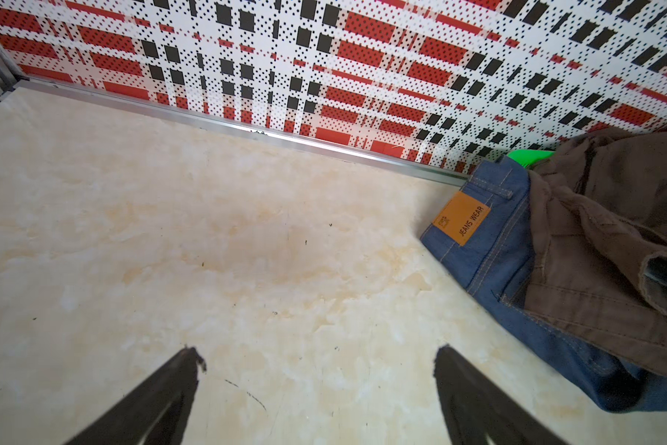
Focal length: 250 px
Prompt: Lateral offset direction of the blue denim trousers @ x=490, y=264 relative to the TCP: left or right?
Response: right

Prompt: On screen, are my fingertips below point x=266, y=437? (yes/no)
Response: no

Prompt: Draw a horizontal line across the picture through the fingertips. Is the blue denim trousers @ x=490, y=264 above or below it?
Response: above

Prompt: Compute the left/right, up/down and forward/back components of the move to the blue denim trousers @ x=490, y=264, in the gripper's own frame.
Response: 23.7 centimetres right / 11.6 centimetres down / 21.4 centimetres forward

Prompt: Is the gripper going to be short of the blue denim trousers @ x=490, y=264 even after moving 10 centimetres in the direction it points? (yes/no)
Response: yes

